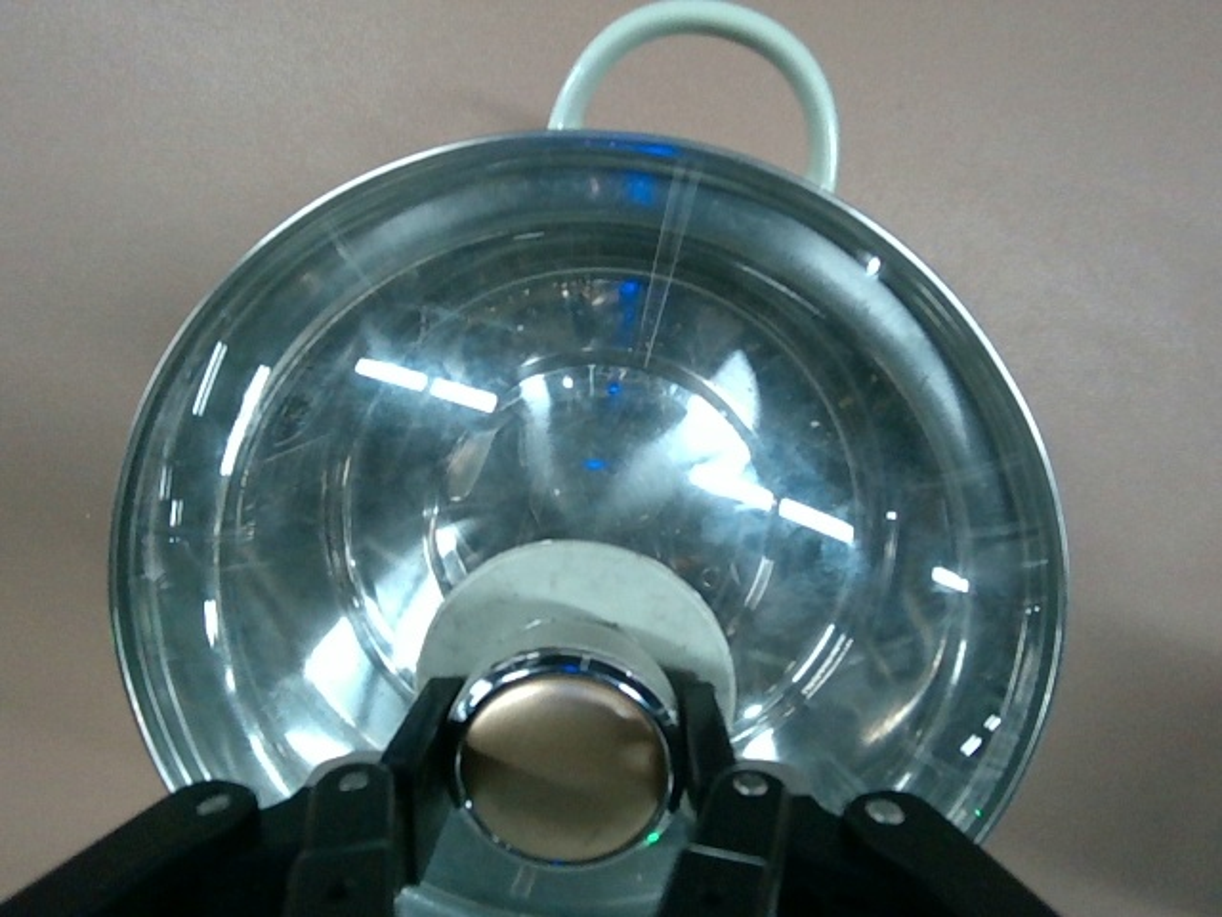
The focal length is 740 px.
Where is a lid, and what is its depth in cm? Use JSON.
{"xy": [642, 344], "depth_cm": 21.7}
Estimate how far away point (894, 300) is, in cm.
18.4
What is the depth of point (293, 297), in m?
0.19
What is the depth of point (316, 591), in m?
0.22
